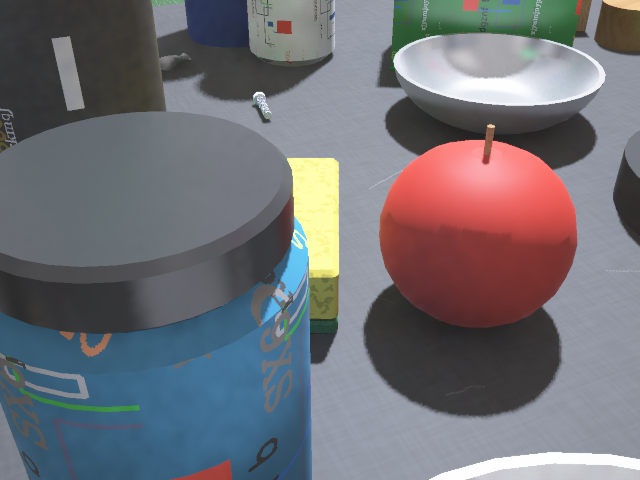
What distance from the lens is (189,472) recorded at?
0.14 m

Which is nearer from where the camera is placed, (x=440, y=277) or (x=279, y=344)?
(x=279, y=344)

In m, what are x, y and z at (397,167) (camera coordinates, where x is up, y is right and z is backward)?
(0.038, 0.041, -0.365)

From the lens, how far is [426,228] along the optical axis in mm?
228

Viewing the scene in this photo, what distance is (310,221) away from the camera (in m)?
0.27

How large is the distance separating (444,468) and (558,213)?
90 mm

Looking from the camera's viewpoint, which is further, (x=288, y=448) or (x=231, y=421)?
(x=288, y=448)

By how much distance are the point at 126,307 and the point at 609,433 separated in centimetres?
16.7

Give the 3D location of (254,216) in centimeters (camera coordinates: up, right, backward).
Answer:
(0.4, -1.2, -12.9)

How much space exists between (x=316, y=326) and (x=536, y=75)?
26.7cm

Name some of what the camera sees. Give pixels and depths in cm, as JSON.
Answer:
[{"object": "bolt", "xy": [262, 104], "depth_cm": 41.8}, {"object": "bowl", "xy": [497, 79], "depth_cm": 44.7}]

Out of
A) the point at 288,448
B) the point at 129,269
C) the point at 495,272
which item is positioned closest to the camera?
the point at 129,269

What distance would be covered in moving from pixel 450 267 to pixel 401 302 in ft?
0.17

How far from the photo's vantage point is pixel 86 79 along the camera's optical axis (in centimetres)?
25.1

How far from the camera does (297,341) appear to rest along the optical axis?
0.493 feet

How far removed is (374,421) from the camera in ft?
0.73

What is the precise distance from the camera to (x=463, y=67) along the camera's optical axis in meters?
0.45

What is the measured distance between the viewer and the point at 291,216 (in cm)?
14.3
